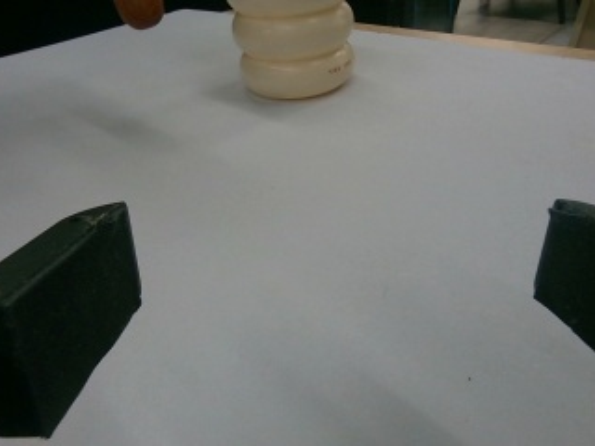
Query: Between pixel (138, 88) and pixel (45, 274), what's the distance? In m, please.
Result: 0.392 m
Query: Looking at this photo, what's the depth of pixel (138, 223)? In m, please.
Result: 0.229 m
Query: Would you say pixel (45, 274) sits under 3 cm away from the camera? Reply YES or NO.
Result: NO
